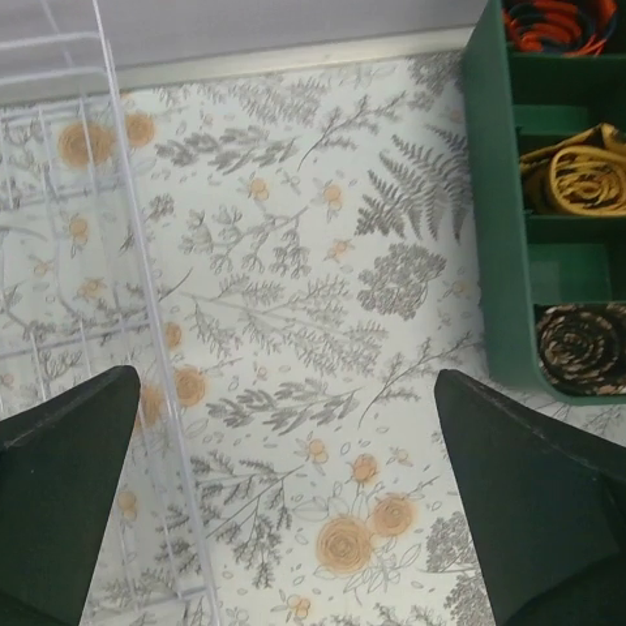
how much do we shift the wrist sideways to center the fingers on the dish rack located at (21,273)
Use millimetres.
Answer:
198 to the left
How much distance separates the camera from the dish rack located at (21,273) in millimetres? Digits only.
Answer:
375
